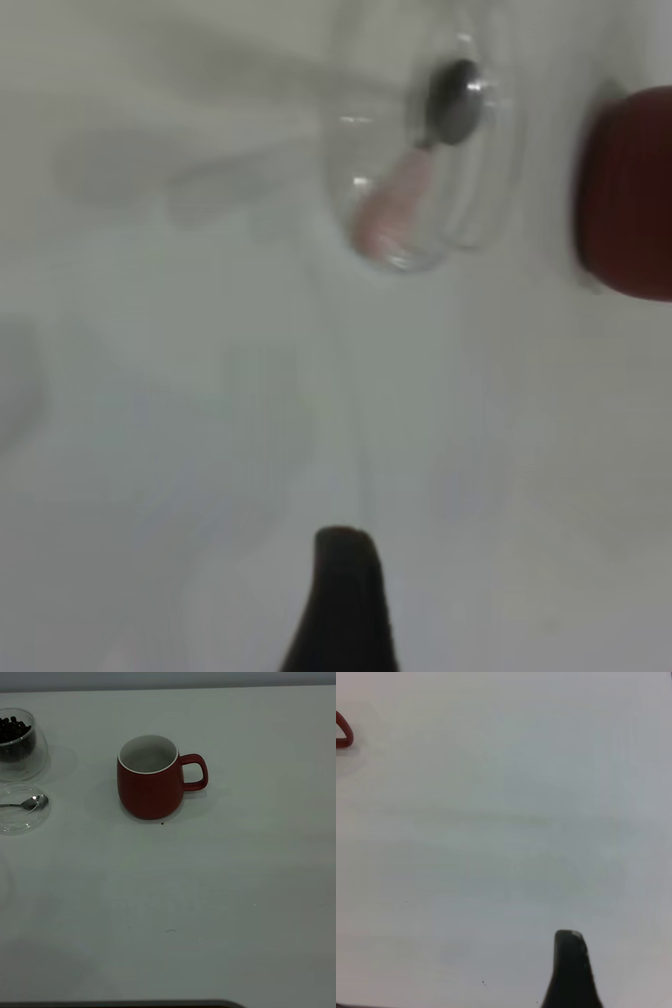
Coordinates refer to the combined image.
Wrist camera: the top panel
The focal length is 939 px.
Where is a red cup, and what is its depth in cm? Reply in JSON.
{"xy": [655, 192], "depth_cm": 38.2}
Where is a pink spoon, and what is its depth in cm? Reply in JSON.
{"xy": [404, 192], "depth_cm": 29.5}
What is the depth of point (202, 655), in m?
0.25
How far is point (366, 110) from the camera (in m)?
0.27
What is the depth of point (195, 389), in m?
0.23
